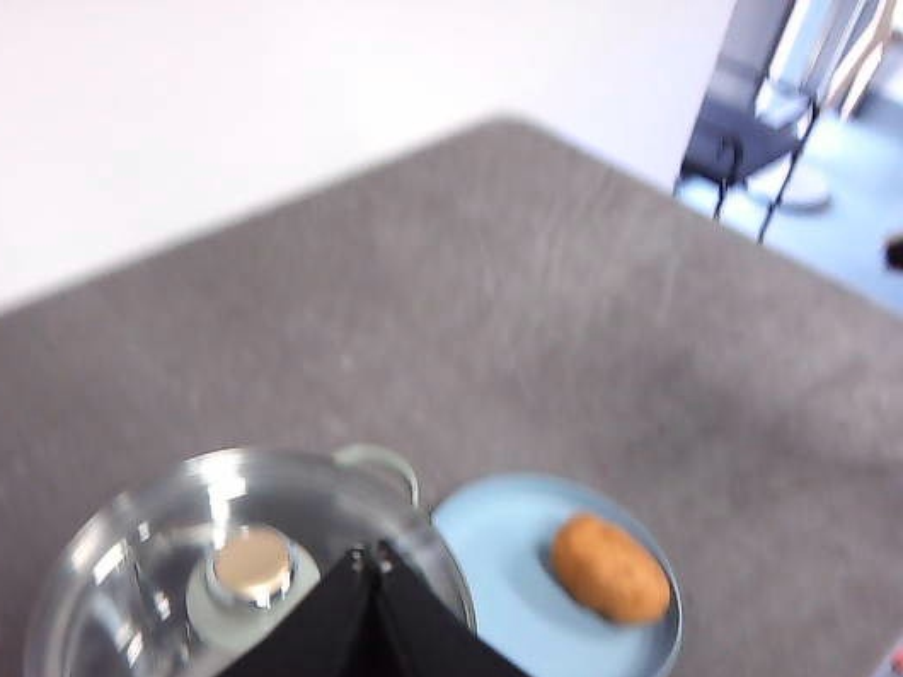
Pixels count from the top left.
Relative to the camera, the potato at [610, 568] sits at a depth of 57.0cm.
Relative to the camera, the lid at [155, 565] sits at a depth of 47.5cm.
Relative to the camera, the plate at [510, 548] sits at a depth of 63.5cm.
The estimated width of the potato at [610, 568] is 6.6cm.
